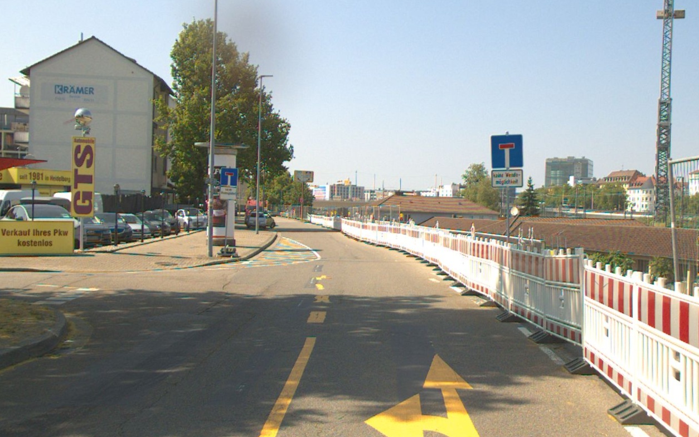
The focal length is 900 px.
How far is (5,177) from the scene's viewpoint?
62.0m

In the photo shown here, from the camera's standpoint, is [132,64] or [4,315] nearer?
[4,315]

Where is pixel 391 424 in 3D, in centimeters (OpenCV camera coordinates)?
(32, 150, 686)

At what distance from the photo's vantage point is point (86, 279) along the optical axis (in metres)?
22.4

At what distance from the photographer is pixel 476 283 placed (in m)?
17.2

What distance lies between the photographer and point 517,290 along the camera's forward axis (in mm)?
13147

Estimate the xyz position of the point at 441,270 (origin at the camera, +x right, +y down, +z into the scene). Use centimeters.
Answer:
(268, 146, 2617)

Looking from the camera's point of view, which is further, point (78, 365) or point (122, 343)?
point (122, 343)

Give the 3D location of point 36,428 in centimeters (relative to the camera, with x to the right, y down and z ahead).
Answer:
(-237, 152, 700)

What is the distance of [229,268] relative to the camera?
27432 millimetres

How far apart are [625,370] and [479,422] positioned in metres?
1.52

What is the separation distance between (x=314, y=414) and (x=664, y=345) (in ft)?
9.06

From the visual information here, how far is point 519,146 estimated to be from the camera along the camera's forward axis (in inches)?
657

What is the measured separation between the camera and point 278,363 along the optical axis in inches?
380

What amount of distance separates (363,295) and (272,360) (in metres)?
7.69

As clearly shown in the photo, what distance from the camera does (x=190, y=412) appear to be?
7378mm

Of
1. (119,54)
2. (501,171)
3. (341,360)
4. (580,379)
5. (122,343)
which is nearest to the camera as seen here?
(580,379)

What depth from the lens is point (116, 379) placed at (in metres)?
8.97

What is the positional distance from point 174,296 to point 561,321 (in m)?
9.08

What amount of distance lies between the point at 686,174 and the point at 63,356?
7257 mm

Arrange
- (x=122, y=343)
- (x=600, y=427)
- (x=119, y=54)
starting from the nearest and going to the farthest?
(x=600, y=427) → (x=122, y=343) → (x=119, y=54)

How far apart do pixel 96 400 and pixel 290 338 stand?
12.7 ft
